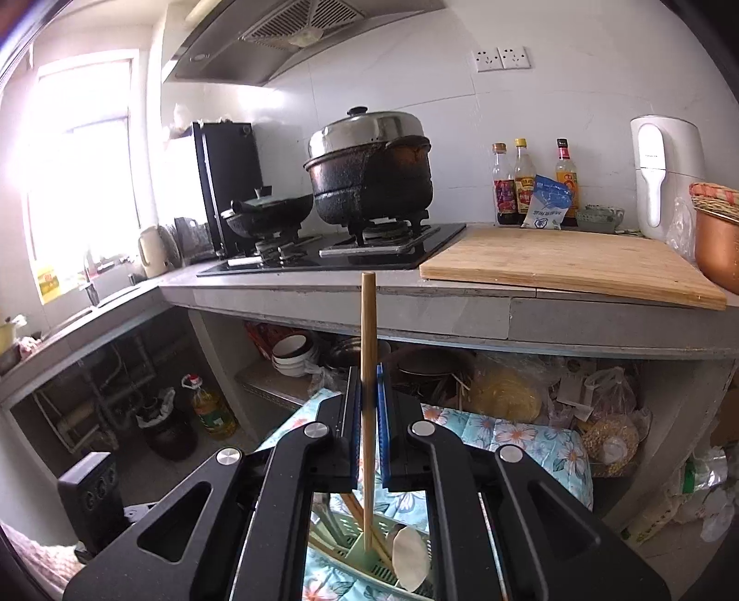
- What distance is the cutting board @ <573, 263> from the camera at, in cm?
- 29.3 centimeters
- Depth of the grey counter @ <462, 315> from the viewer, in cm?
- 34.7 centimeters
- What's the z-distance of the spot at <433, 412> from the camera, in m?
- 0.472 meters
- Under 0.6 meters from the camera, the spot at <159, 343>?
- no
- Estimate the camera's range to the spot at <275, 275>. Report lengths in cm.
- 57.8 centimeters
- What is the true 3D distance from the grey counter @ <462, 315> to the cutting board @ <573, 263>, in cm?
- 16.9 centimeters
